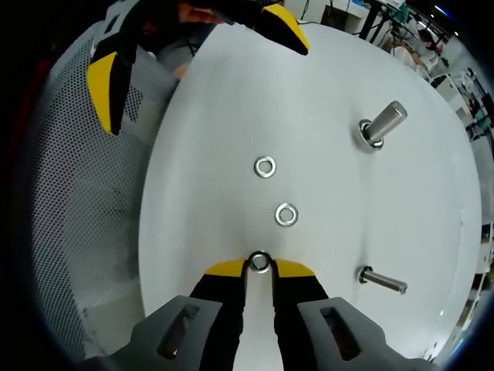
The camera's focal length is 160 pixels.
### Not the length, the width: how wide is the small washer at [265, 174], in millimeters?
About 19 millimeters, judging by the image.

### What's the z-distance of the small washer at [265, 174] from the camera, in millimeters?
The depth is 140 millimeters.

